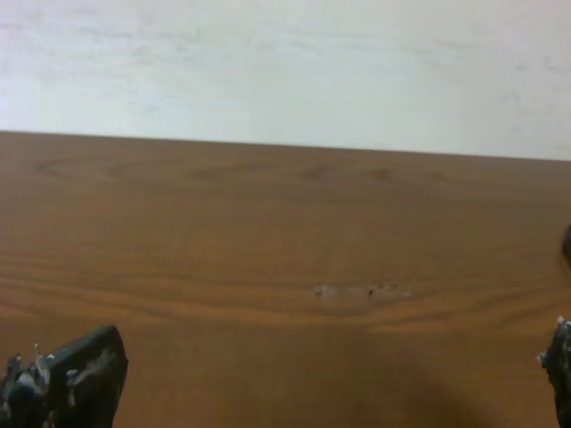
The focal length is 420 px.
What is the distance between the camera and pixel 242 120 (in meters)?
0.61

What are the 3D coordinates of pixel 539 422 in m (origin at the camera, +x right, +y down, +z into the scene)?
(0.160, 0.132, 0.250)

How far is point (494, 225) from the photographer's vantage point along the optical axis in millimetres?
440

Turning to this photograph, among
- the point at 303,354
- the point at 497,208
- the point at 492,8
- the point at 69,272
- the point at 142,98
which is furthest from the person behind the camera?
the point at 142,98

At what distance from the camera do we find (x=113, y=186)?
1.679 ft

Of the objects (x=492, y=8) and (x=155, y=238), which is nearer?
(x=155, y=238)

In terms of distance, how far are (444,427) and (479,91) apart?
0.46 metres

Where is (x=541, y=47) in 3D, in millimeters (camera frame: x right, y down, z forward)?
(334, -217, 516)

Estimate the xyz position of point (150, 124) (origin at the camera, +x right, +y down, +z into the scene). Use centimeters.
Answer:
(-19.0, -12.8, 62.3)

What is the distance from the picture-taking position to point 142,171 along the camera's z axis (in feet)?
1.79

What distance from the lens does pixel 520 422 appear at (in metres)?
0.25

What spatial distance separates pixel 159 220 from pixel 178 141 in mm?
211

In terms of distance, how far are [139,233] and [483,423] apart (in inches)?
13.32

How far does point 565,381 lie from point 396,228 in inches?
14.12

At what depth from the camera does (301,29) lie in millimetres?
536

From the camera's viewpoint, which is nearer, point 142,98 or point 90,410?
point 90,410

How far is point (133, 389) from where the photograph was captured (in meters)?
0.28

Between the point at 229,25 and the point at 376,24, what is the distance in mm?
186

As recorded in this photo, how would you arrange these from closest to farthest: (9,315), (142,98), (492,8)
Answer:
(9,315) → (492,8) → (142,98)

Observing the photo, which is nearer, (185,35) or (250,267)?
(250,267)

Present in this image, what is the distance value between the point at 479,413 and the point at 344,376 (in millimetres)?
90

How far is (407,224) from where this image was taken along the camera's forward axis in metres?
0.44

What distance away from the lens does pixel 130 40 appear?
0.56 metres
